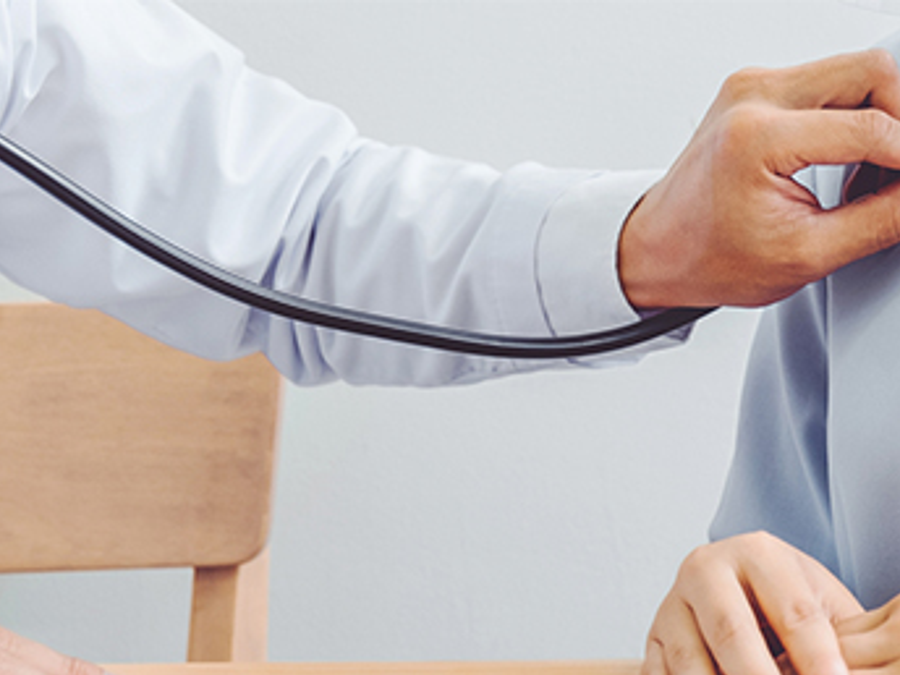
What's the camera depth reading for the shirt cuff at (587, 255) (cm)? Tell me briefly. -> Somewhere near 70.1 centimetres.
At what distance from the camera does the wooden chair appear (cm)? Tell me briefly. -> Roughly 97.0 centimetres from the viewpoint.
Find the real distance, not the image one, between the shirt cuff at (587, 255) and the wooden chair at (105, 464). Give it in cm. Tell me briefly. -> Roughly 38.9 centimetres.
In three-dimensional space, how far apart are the point at (338, 527) and the point at (383, 249) (cm)? Tell me briefly. -> The distance is about 40.0 centimetres.
